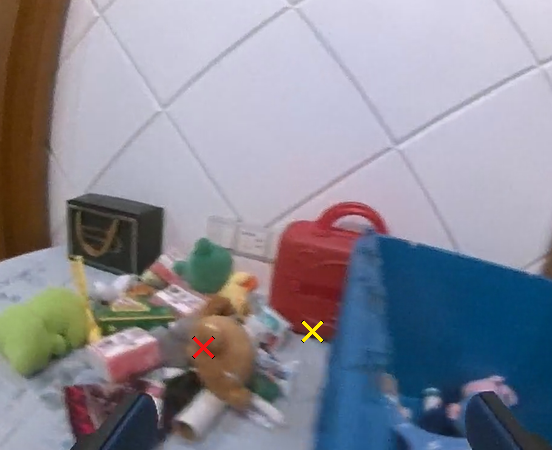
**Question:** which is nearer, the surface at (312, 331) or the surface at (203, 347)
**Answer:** surface at (203, 347)

